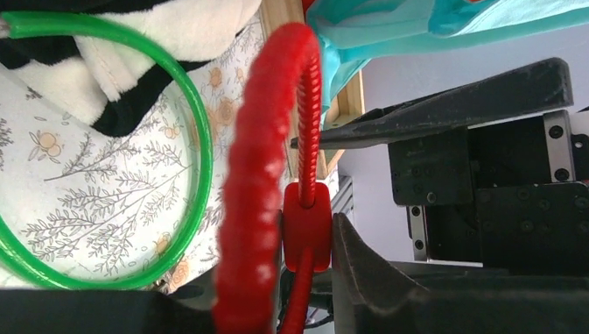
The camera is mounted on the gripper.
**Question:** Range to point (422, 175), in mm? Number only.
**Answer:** 212

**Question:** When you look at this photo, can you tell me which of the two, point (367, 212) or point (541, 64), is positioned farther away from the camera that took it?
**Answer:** point (367, 212)

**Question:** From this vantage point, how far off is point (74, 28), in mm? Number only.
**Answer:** 218

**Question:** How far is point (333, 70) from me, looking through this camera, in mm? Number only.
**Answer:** 563

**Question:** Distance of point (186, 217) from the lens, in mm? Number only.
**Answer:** 364

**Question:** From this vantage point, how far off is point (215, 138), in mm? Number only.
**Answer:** 399

